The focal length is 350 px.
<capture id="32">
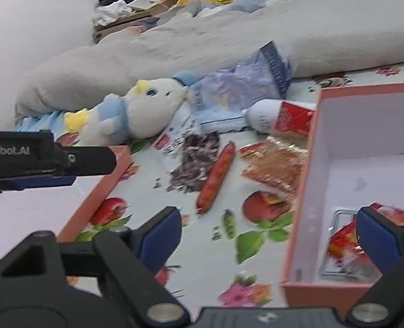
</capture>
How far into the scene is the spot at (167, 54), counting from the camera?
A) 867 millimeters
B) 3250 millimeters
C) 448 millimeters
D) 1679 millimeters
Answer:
A)
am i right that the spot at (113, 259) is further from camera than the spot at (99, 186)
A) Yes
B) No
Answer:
B)
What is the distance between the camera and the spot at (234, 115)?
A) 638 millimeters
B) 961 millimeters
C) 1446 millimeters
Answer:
A)
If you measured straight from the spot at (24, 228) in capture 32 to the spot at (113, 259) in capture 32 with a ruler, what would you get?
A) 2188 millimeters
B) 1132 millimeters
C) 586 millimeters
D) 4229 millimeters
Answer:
C)
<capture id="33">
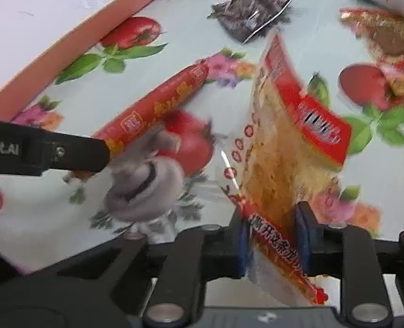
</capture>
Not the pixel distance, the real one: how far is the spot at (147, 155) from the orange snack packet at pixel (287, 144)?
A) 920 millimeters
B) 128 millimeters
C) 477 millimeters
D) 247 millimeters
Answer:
B)
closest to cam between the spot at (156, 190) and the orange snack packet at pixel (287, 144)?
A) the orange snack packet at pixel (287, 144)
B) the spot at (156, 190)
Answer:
A)
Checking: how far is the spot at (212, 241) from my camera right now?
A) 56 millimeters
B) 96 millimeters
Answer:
B)
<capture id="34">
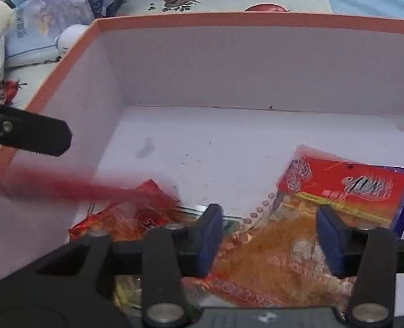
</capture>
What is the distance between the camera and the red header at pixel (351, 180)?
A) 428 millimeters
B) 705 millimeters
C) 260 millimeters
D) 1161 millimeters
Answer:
C)
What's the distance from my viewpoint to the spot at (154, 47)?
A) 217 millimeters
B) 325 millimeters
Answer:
B)
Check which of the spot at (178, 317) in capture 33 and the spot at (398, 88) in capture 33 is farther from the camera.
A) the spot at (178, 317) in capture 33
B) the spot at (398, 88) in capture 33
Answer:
B)
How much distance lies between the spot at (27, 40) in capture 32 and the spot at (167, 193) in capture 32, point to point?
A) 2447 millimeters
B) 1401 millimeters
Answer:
B)
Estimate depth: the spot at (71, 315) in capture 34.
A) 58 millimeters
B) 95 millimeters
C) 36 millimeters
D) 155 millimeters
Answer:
A)
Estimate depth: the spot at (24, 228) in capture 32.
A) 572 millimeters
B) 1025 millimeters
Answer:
A)
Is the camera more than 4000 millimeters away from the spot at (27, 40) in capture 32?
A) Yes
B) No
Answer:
B)
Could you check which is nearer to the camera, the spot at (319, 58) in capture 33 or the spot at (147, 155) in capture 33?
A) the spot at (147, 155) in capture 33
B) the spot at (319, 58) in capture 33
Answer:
A)
